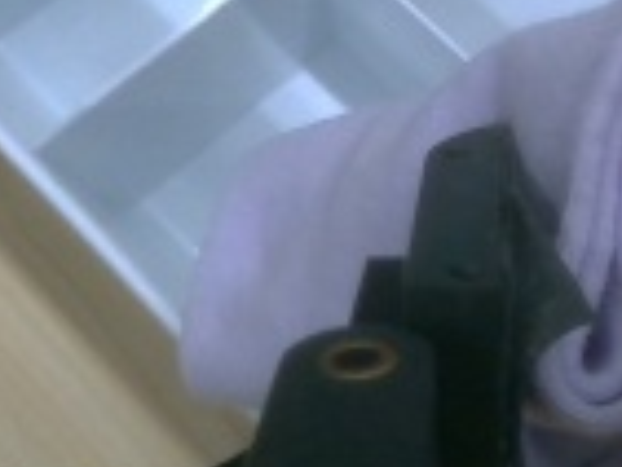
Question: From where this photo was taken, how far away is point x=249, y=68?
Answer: approximately 9.6in

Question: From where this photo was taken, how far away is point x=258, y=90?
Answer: approximately 10.0in

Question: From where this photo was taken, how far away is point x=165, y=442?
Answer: approximately 9.7in

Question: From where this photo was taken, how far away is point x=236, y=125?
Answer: approximately 10.2in

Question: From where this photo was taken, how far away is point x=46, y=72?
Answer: approximately 10.7in

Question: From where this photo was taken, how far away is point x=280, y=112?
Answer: approximately 10.3in

